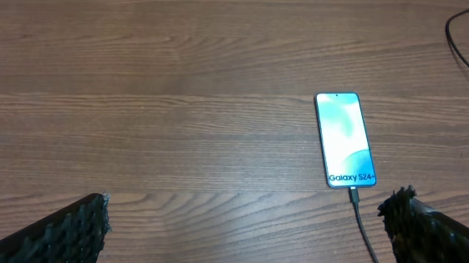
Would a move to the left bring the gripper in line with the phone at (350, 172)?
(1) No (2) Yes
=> (1) No
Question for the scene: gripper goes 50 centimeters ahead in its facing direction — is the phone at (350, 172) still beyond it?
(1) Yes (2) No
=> (2) No
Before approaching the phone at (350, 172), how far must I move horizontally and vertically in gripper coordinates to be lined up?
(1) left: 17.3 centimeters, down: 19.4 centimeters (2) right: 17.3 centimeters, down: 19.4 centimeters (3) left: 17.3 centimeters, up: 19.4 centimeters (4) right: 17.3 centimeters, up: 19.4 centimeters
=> (2) right: 17.3 centimeters, down: 19.4 centimeters
